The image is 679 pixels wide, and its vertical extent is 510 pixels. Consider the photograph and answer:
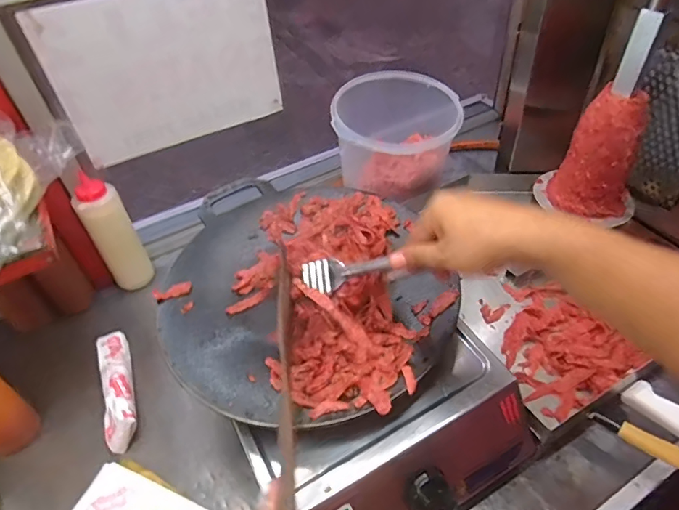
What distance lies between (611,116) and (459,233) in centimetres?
30.0

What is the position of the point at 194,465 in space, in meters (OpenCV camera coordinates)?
(-0.174, 0.253, 0.584)

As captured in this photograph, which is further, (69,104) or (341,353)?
(69,104)

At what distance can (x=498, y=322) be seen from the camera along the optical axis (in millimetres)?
646

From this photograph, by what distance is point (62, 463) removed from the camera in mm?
634

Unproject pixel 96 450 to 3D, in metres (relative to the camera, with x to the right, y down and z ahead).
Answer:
(-0.320, 0.258, 0.648)

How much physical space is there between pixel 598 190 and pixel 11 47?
0.736 m

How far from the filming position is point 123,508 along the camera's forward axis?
55.2cm

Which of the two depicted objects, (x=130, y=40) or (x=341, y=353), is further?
(x=130, y=40)

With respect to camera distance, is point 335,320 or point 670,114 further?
point 670,114

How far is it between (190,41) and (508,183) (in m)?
0.548

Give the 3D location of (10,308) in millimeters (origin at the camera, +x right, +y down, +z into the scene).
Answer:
(-486, 79, 731)

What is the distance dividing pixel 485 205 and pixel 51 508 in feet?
2.048

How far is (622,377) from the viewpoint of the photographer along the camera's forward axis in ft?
1.858

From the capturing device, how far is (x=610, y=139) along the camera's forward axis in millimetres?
556

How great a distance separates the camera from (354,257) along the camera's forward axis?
1.665 feet

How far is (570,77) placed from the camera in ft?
2.634

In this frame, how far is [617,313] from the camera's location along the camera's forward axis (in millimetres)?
352

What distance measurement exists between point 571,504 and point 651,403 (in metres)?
0.149

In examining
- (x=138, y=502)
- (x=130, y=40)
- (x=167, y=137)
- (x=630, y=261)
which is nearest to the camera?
(x=630, y=261)

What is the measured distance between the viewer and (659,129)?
0.615 meters

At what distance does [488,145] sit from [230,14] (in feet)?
1.929

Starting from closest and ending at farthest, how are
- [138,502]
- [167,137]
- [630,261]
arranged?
[630,261] < [138,502] < [167,137]
